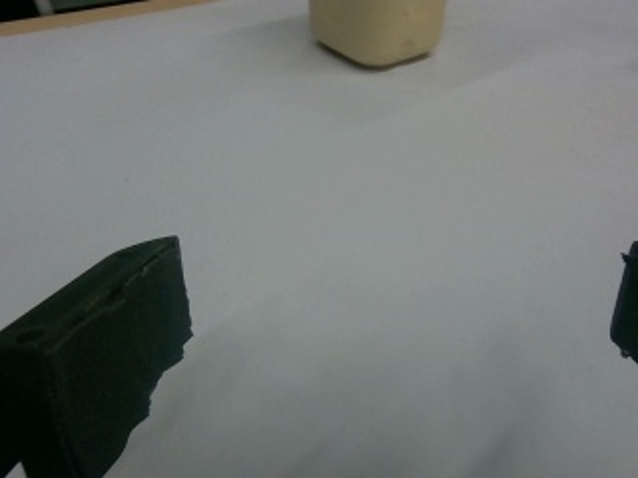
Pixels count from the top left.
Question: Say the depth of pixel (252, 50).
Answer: Close to 0.33 m.

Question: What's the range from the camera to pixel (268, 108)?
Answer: About 0.27 m from the camera.

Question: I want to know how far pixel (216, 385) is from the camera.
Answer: Roughly 0.14 m.

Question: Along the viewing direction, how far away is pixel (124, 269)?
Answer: The camera is 0.08 m from pixel (124, 269).

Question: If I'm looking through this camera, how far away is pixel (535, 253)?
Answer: The camera is 0.19 m from pixel (535, 253).

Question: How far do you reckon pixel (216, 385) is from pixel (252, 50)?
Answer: 0.27 m or so.

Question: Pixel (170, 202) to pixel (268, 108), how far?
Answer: ~0.10 m

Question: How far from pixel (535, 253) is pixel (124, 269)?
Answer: Roughly 0.17 m.

